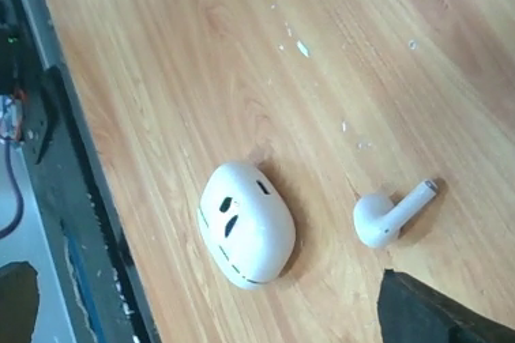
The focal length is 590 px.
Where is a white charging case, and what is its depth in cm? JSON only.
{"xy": [244, 214], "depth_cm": 24.0}
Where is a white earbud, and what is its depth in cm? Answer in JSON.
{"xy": [380, 217], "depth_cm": 19.2}
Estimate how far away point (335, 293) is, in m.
0.23
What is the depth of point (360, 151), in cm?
21.2
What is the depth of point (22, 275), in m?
0.14
